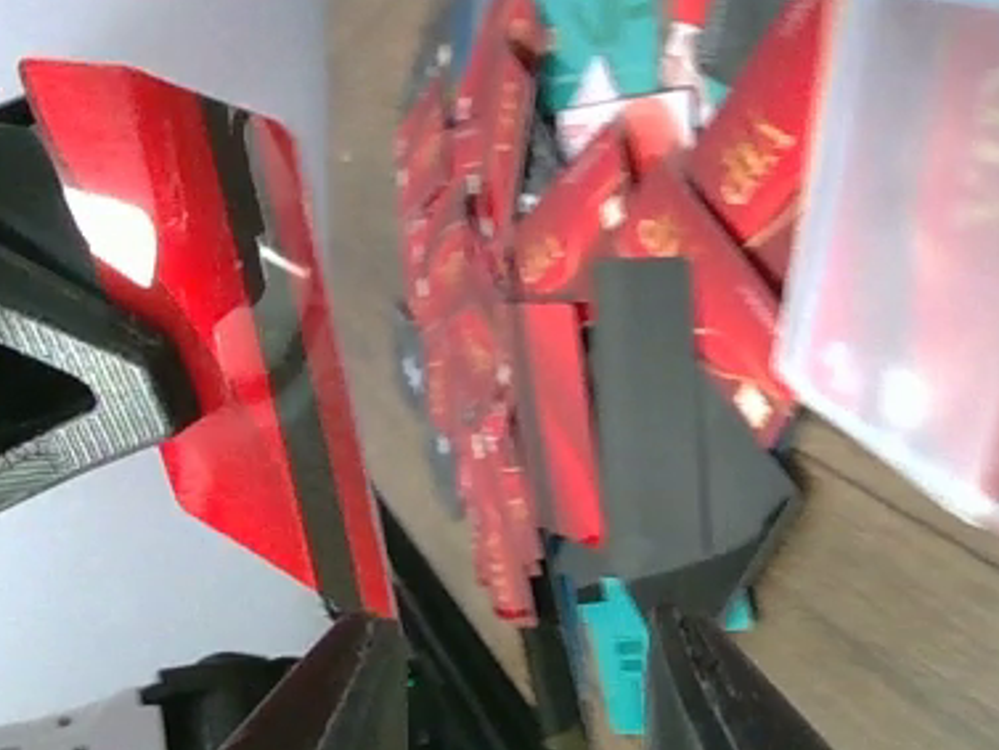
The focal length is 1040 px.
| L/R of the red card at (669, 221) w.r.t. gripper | right |
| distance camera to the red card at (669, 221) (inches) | 11.8 |
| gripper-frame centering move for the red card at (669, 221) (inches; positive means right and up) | 1.6, -1.4 |
